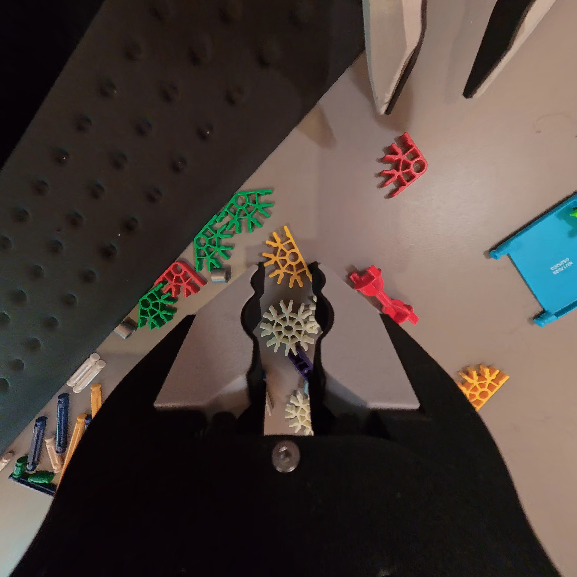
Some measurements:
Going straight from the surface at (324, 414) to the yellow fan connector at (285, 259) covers 0.112 metres.
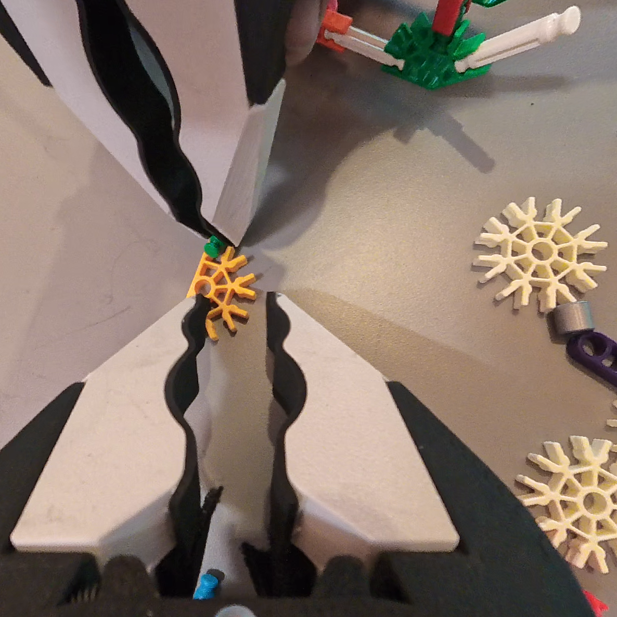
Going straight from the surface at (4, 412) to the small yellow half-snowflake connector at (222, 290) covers 0.099 metres.
